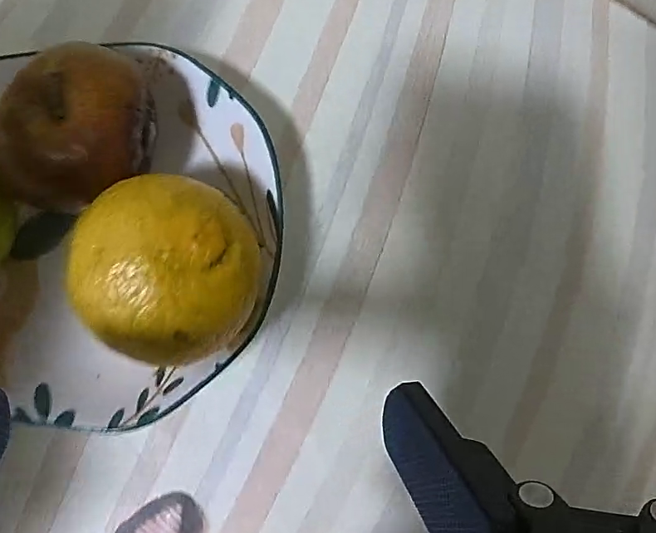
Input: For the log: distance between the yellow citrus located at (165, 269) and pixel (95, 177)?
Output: 47 mm
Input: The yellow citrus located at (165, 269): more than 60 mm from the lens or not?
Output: yes
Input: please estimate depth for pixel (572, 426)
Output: 211 mm
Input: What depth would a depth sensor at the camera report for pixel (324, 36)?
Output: 227 mm
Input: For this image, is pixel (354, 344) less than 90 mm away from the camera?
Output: no
